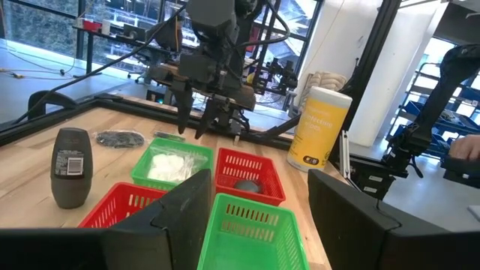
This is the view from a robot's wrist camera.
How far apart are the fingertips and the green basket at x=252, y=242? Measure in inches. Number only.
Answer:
10.7
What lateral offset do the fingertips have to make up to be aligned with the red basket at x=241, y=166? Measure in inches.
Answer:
left 0.5
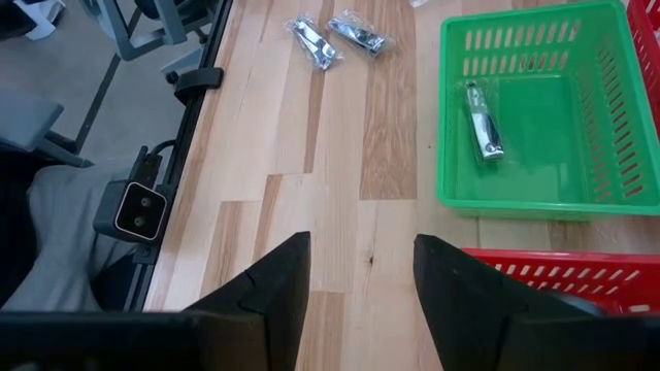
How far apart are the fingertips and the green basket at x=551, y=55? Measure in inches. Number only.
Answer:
9.8
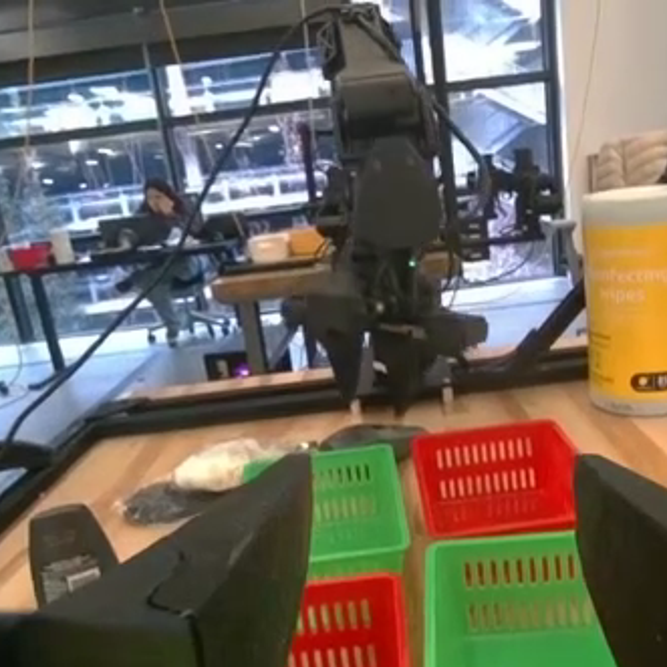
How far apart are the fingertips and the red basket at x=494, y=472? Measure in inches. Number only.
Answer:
16.8
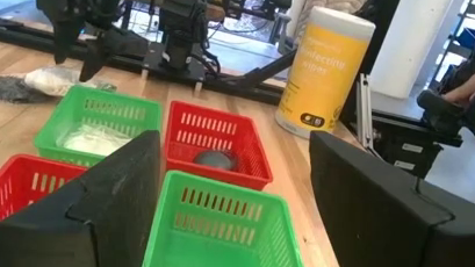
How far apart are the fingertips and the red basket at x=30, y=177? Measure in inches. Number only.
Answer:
10.2
